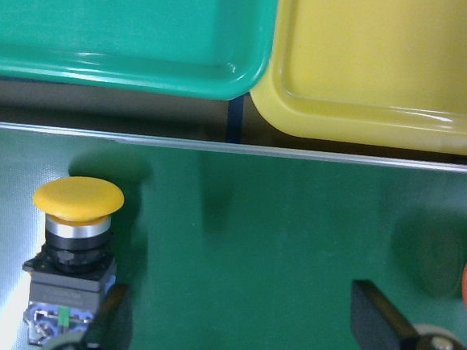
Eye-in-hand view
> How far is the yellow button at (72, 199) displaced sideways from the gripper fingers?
74 millimetres left
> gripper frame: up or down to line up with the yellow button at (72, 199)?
up
